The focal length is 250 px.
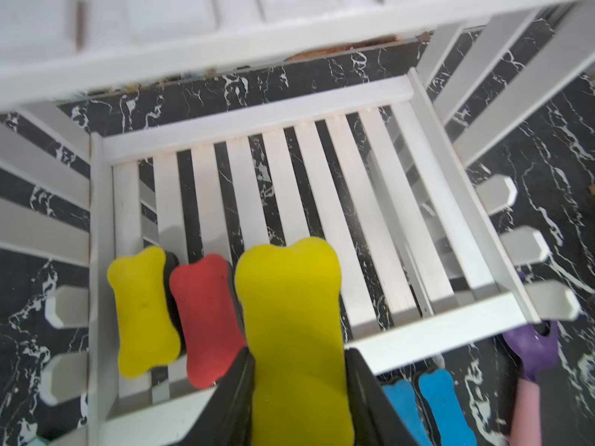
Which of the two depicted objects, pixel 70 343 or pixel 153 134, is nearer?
pixel 153 134

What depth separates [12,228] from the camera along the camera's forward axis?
125mm

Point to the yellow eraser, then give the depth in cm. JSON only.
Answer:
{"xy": [297, 310], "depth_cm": 8.6}

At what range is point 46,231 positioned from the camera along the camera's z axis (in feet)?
0.475

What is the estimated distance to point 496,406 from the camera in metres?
0.276

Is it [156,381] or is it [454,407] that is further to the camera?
[454,407]

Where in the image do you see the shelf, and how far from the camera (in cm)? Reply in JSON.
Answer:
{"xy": [317, 173], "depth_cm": 21.0}

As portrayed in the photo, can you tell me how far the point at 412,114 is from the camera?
0.227m

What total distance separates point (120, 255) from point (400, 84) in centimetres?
26.9

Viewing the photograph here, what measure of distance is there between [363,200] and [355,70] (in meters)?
0.301

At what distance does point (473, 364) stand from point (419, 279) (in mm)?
187

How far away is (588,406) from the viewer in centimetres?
27.7

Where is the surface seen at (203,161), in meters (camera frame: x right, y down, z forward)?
(-0.078, -0.048, 0.210)

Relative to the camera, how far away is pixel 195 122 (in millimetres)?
212

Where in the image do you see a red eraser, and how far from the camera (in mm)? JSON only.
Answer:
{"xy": [205, 322], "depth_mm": 155}

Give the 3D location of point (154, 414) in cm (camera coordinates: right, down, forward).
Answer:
(-8.2, 10.3, 14.9)

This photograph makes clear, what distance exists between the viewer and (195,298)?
0.160m

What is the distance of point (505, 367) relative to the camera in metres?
0.287

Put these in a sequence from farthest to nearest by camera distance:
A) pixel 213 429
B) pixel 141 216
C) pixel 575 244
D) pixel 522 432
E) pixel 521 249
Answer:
pixel 575 244, pixel 522 432, pixel 141 216, pixel 521 249, pixel 213 429

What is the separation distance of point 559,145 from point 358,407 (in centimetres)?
50.8
